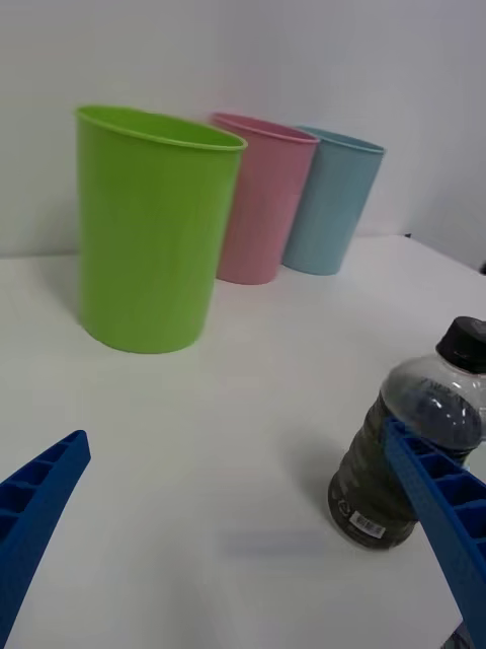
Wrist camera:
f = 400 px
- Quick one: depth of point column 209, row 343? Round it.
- 48 cm.
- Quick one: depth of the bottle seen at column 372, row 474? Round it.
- 27 cm.
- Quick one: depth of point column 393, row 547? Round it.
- 30 cm.
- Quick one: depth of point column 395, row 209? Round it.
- 100 cm.
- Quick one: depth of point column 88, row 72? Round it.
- 49 cm.
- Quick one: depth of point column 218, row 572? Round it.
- 26 cm.
